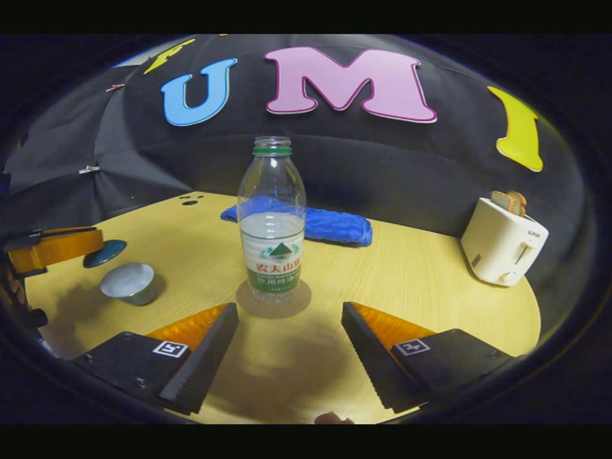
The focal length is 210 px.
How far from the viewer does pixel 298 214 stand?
0.171m

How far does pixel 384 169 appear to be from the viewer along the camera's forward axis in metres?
0.446

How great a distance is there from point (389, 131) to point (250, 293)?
0.461 m

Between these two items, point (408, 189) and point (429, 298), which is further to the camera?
point (408, 189)

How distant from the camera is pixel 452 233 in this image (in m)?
0.466

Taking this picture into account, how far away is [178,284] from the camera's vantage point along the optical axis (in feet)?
0.818

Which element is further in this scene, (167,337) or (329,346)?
(329,346)

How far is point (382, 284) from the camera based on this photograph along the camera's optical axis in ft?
0.925

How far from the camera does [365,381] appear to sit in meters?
0.134

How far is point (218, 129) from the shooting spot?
496mm

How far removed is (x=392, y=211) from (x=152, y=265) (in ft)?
1.871

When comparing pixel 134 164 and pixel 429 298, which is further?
pixel 134 164

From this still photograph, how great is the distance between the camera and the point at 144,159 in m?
0.515

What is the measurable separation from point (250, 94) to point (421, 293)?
62.6 centimetres

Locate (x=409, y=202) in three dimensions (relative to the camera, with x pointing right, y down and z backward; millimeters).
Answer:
(270, -80, -473)

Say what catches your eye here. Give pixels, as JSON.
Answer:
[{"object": "open teacup", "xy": [129, 284]}]

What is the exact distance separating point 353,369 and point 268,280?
0.453ft

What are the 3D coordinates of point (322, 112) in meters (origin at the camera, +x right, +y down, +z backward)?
(0.045, -0.314, -0.406)
